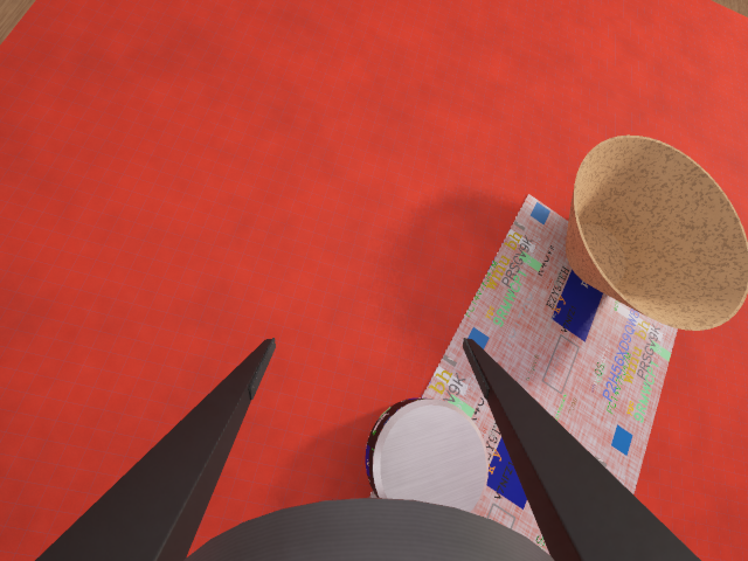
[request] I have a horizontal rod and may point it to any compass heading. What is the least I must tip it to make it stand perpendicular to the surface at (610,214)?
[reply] 36°
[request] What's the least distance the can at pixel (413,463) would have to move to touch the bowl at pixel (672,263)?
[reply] 14.5 cm
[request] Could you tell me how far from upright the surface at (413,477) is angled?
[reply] 90°
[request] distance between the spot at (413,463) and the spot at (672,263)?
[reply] 31.5 cm
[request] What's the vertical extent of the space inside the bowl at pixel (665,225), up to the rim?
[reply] 7.1 cm
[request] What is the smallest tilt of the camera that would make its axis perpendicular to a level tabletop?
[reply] 20°
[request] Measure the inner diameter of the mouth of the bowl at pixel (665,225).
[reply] 17.2 cm
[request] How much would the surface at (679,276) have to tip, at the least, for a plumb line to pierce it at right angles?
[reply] 54°
